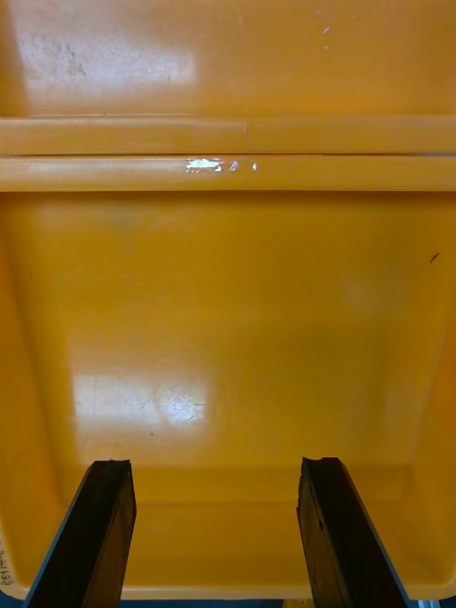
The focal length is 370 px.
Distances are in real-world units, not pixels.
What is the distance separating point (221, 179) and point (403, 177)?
0.08m

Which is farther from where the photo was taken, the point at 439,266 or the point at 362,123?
the point at 439,266

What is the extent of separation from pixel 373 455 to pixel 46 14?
1.220 ft

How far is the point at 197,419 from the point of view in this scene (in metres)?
0.29

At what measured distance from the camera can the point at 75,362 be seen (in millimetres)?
271

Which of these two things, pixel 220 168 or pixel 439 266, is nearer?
pixel 220 168

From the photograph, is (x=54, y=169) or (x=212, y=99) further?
(x=212, y=99)

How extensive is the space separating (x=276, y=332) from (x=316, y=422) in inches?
3.38

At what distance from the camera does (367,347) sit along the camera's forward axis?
268 millimetres

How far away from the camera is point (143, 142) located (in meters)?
0.16

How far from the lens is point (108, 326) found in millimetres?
260

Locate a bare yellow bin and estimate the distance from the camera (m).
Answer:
(229, 314), 0.258 m

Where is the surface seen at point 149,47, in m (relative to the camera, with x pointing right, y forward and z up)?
(-0.038, 0.202, 0.135)

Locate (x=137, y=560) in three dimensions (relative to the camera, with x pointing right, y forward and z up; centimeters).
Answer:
(-6.3, 28.6, -20.6)

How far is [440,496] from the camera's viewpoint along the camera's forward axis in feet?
0.91

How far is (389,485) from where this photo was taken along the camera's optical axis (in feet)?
1.03

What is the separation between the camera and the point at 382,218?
0.773 ft

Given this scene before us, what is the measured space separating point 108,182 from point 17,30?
0.11 m
